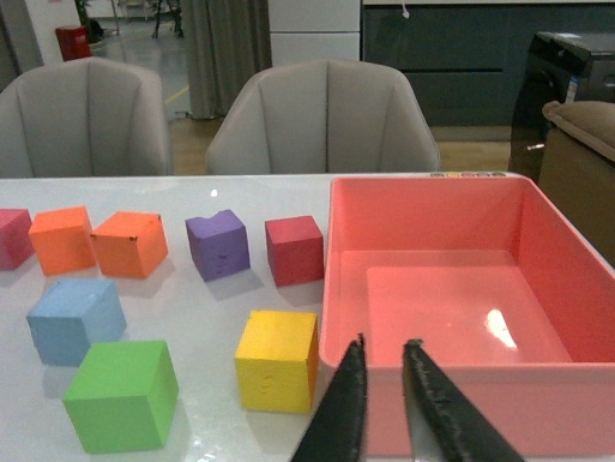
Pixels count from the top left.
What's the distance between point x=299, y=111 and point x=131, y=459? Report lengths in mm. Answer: 836mm
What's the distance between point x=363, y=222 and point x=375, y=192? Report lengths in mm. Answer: 44mm
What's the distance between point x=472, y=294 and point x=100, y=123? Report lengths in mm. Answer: 923mm
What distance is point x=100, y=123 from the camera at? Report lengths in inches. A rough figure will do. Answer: Approximately 43in.
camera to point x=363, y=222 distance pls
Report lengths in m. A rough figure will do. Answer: I'd estimate 0.62m.
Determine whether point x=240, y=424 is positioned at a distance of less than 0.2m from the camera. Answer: nope
